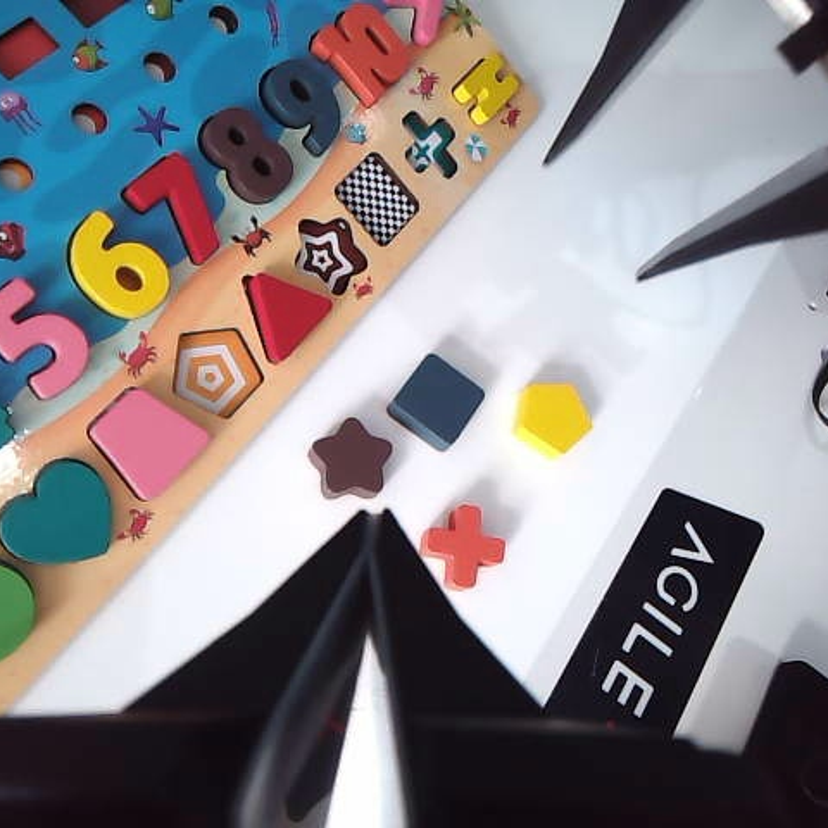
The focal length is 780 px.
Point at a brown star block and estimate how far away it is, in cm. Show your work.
Position in the image: (349, 457)
Edges: (309, 457), (387, 457)
Size in the image = 387 − 309 = 78 px
Actual size ≈ 3.3 cm
Distance from the camera = focal length × actual size ÷ size in the image = 780 × 3.3 ÷ 78 = 33.0 cm
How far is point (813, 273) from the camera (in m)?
0.529
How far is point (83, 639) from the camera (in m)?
0.285
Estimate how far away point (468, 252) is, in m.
0.394
